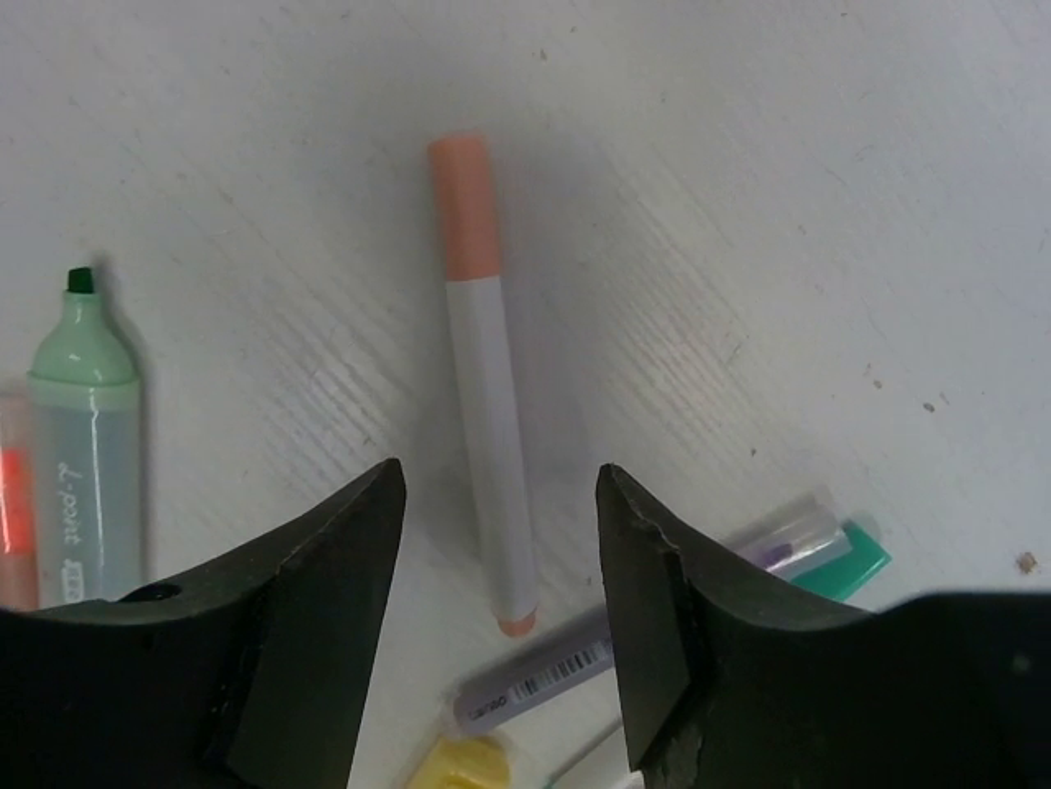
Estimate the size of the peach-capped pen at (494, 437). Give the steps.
Actual size ≈ 12.8 cm
Edge pixels: (456, 136), (519, 635)
Apparent size = √((519 − 456)² + (635 − 136)²) = 503 px
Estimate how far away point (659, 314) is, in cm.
15.4
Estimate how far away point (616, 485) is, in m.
0.123
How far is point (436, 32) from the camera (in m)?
0.137
